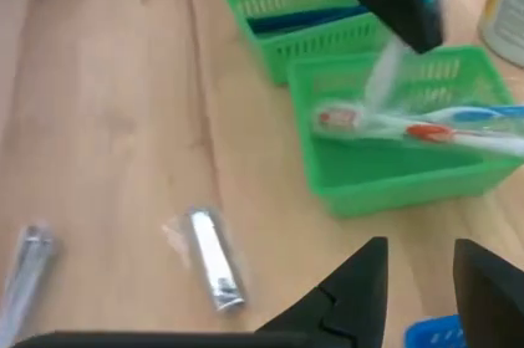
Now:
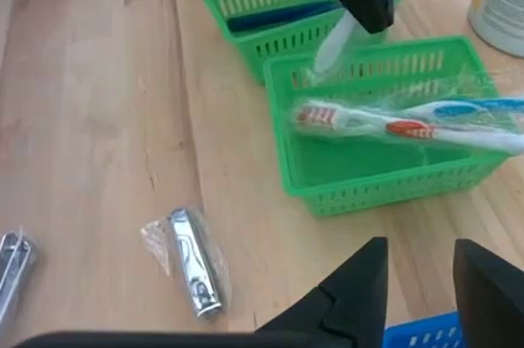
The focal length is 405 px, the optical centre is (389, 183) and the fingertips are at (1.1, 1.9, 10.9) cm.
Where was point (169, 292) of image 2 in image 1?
[191, 288]
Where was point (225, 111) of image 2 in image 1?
[244, 110]
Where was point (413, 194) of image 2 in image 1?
[432, 197]
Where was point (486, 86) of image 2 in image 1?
[502, 94]
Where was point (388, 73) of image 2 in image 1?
[406, 80]
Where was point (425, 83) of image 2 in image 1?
[440, 90]
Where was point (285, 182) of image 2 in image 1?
[310, 181]
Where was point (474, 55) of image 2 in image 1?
[490, 65]
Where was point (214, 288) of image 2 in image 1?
[236, 284]
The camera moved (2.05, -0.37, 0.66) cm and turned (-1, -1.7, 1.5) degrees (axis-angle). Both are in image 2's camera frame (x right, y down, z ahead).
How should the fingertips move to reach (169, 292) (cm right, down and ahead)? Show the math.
Match in image 1: (191, 288)
Lens distortion: small
Corrected for the turn = (191, 288) rotated by (1, 1.7, -1.5) degrees = (209, 284)
Parallax in x = 209 - 169 = 40 px
Pixels from centre = 209 - 389 = -180 px
Depth = (focal length · move right - pixels from centre · move ahead) / parallax = (405 · 2.05 - (-180) · 0.66) / 40 = (830.25 - (-118.8)) / 40 = 949.05 / 40 = 23.7 cm
Right of the camera = (x - centre x) · depth / focal length = (169 - 389) · 23.7 / 405 = -12.9 cm
Down from the camera = (y - centre y) · depth / focal length = (292 - 183) · 23.7 / 405 = 6.4 cm
Offset = (right, down, depth) - fingertips = (-12.9, 6.4, 23.7) - (1.1, 1.9, 10.9) = (-14.0, 4.5, 12.8) cm
Would the fingertips close on that exact spot? no
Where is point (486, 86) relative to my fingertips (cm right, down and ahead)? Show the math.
Match in image 1: (502, 94)
Lens distortion: small
Corrected for the turn = (502, 94) rotated by (1, 1.7, -1.5) degrees = (513, 83)
Parallax in x = 513 - 486 = 27 px
Pixels from centre = 513 - 389 = 124 px
Depth = (focal length · move right - pixels from centre · move ahead) / parallax = (405 · 2.05 - 124 · 0.66) / 27 = (830.25 - 81.84) / 27 = 748.41 / 27 = 27.7 cm
Right of the camera = (x - centre x) · depth / focal length = (486 - 389) · 27.7 / 405 = 6.6 cm
Down from the camera = (y - centre y) · depth / focal length = (86 - 183) · 27.7 / 405 = -6.6 cm
Offset = (right, down, depth) - fingertips = (6.6, -6.6, 27.7) - (1.1, 1.9, 10.9) = (5.5, -8.5, 16.8) cm
Would the fingertips close on that exact spot? no
